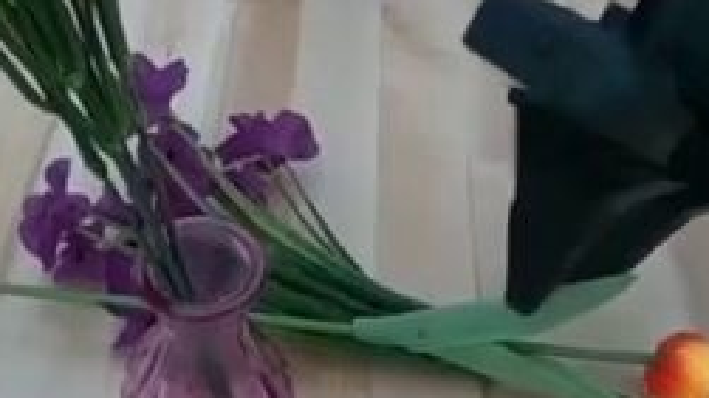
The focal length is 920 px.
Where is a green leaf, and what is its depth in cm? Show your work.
Position in the image: (456, 326)
Endpoints: (367, 341), (609, 300)
Apparent span = √((609 − 367)² + (341 − 300)²) = 245 px
Real span ≈ 9.5 cm
Distance = focal length × real span ÷ apparent span = 920 × 9.5 ÷ 245 = 35.7 cm
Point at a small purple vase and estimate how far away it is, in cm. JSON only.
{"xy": [210, 390], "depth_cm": 28.7}
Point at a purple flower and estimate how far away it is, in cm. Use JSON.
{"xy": [52, 213], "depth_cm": 36.7}
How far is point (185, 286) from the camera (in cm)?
25.6
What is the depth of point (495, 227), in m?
0.422
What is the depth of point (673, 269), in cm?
41.2
